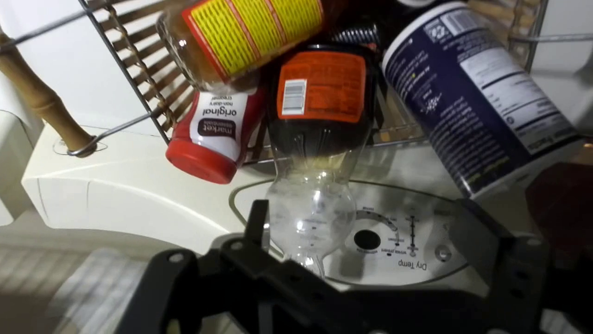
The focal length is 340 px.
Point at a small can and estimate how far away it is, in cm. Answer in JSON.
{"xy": [501, 133], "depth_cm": 23.0}
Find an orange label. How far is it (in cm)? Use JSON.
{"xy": [322, 74], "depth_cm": 28.6}
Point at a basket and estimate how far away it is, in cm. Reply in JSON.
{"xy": [124, 21], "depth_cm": 28.5}
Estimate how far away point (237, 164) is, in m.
0.306
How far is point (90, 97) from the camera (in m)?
0.422
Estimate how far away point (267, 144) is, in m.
0.353
